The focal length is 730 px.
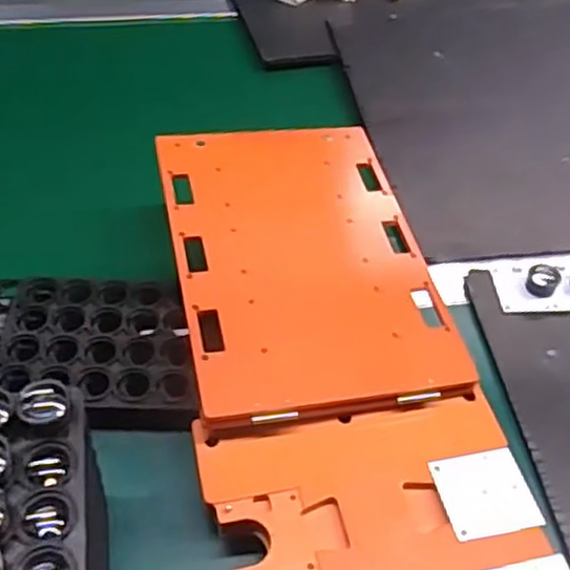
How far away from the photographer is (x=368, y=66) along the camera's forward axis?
70.9cm

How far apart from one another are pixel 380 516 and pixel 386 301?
0.433 feet

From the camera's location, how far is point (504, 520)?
1.255 feet

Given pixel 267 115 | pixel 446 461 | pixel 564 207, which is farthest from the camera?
pixel 267 115

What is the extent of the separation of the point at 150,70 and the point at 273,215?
0.447m

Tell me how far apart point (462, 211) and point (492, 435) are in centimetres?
25.0

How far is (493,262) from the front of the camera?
54.9cm

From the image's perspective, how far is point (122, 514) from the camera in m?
0.409

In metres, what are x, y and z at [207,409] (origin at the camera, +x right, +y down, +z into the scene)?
(-0.041, 0.066, 0.392)

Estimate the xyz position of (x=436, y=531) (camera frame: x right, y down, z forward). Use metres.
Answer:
(0.076, 0.125, 0.379)

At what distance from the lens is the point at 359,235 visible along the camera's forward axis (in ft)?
1.601

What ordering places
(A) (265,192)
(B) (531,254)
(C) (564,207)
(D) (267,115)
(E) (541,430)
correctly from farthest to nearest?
(D) (267,115) > (C) (564,207) > (B) (531,254) > (A) (265,192) > (E) (541,430)

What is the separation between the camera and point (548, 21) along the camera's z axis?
2.592ft

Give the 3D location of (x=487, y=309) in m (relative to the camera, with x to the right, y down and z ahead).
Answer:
(0.141, 0.017, 0.515)

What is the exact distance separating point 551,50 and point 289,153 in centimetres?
37.8

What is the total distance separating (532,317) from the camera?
20.36 inches

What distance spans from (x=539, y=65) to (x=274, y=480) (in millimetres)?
538

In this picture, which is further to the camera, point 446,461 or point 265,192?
point 265,192

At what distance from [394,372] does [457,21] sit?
0.508 meters

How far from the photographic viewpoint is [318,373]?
1.387ft

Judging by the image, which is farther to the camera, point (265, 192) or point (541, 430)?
point (265, 192)

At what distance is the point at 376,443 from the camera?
41.0 centimetres
